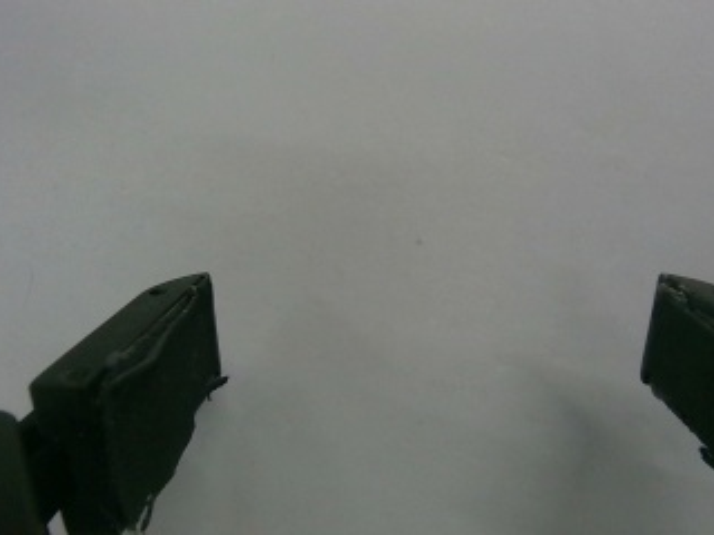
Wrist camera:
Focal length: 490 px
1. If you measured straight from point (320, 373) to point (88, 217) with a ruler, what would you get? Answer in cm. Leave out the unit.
8.0
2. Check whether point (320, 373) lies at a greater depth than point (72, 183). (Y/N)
N.
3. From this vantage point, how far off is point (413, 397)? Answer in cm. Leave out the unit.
11.8
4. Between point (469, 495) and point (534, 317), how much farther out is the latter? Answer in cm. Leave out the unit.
2.2
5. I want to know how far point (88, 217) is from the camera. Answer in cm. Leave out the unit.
14.0
